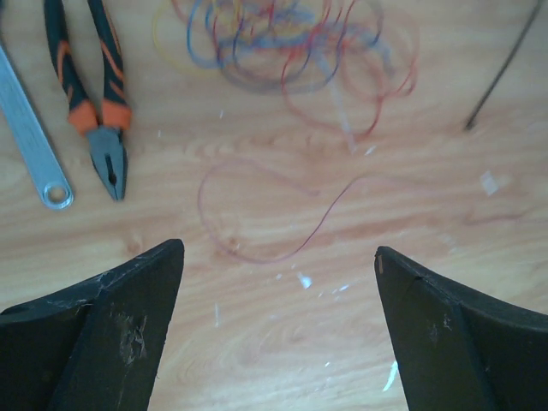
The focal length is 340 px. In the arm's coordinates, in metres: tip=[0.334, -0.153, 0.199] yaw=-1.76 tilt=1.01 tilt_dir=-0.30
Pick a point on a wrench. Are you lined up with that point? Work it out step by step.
Wrench: at (46, 173)
Where the gripper would land if lowered vertically: (248, 249)
Offset right in the image ≈ -0.184 m
Offset up in the image ≈ 0.063 m
Image right, in the arm's axes = (cos(yaw), sin(yaw)) = (cos(-1.76), sin(-1.76)) = (-0.188, -0.982)
Image up, in the arm's axes = (-sin(yaw), cos(yaw)) = (0.982, -0.188)
Move = offset right · image right + offset up · image up = -0.184 · (-0.188, -0.982) + 0.063 · (0.982, -0.188) = (0.096, 0.169) m
Target = tip + move = (0.334, -0.153) + (0.096, 0.169) = (0.430, 0.016) m
Distance to move = √(0.096² + 0.169²) = 0.194 m
Lined up (within 0.02 m)? 0.194 ≥ 0.02, so no
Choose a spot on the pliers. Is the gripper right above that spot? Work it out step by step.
Pliers: at (109, 156)
Where the gripper would land if lowered vertically: (248, 249)
Offset right in the image ≈ -0.131 m
Offset up in the image ≈ 0.081 m
Image right, in the arm's axes = (cos(yaw), sin(yaw)) = (cos(-1.76), sin(-1.76)) = (-0.188, -0.982)
Image up, in the arm's axes = (-sin(yaw), cos(yaw)) = (0.982, -0.188)
Move = offset right · image right + offset up · image up = -0.131 · (-0.188, -0.982) + 0.081 · (0.982, -0.188) = (0.104, 0.113) m
Target = tip + move = (0.334, -0.153) + (0.104, 0.113) = (0.438, -0.040) m
Distance to move = √(0.104² + 0.113²) = 0.154 m
Lined up (within 0.02 m)? 0.154 ≥ 0.02, so no
